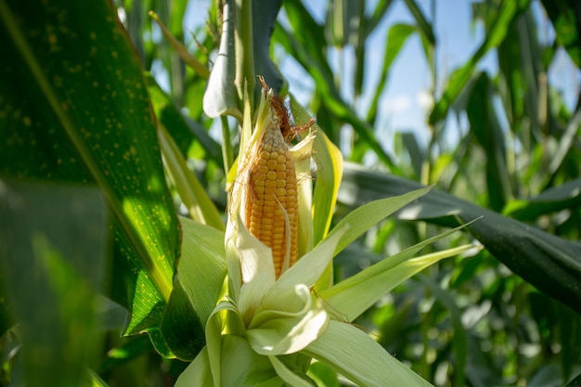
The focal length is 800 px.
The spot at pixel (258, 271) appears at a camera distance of 62.0 centimeters.
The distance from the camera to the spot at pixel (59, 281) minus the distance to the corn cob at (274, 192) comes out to -25.4 centimeters.
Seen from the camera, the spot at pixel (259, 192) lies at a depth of 68.8 centimeters.
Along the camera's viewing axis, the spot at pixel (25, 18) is 52.3 centimeters out.
